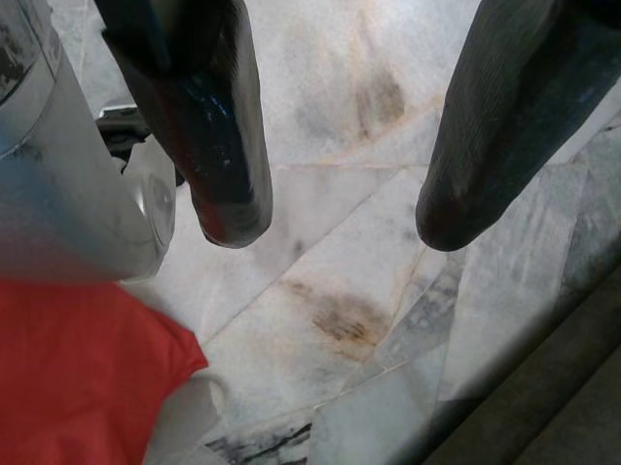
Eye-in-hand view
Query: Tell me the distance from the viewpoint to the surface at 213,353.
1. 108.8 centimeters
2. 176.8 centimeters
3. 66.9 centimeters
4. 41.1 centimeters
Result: 3.
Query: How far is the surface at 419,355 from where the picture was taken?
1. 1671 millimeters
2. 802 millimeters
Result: 2.
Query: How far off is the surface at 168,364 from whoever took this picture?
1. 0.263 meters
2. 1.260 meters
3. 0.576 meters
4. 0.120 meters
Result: 3.
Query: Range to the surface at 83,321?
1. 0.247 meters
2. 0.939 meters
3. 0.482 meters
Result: 3.
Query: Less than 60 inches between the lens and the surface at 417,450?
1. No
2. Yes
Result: 2.
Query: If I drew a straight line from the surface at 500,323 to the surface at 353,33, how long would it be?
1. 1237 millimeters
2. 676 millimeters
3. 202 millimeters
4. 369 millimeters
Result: 2.
